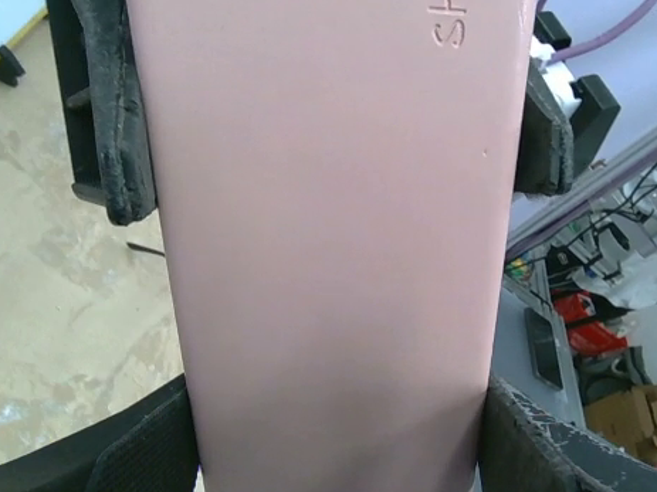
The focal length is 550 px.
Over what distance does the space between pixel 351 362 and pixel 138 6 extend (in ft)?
0.244

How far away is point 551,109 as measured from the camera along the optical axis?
0.102 m

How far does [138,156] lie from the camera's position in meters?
0.094

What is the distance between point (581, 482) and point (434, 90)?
6.6 centimetres

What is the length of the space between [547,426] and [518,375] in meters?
0.902

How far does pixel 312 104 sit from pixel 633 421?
277.5 cm

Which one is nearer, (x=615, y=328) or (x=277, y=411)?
(x=277, y=411)

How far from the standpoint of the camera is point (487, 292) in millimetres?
108

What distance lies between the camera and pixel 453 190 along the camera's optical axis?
0.328ft

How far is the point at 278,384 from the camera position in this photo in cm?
11.7

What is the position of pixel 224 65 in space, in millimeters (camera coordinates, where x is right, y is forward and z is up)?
(-17, 95, 30)

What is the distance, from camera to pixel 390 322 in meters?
0.110

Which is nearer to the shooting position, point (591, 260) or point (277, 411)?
point (277, 411)

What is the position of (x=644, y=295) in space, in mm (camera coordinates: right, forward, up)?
(996, 1648, -154)

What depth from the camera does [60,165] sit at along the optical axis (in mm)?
608

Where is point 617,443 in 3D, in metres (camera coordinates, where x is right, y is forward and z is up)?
(1.341, 2.383, -0.911)

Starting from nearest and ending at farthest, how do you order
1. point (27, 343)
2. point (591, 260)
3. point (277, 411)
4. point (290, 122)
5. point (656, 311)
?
point (290, 122) → point (277, 411) → point (27, 343) → point (591, 260) → point (656, 311)

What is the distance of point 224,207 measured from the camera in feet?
0.339

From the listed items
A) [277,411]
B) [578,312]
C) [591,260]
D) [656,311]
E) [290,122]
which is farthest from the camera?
[656,311]

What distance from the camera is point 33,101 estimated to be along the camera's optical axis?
63.4 cm

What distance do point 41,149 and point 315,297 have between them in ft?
1.930

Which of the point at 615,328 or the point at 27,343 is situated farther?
the point at 615,328

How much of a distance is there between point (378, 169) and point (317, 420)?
57mm
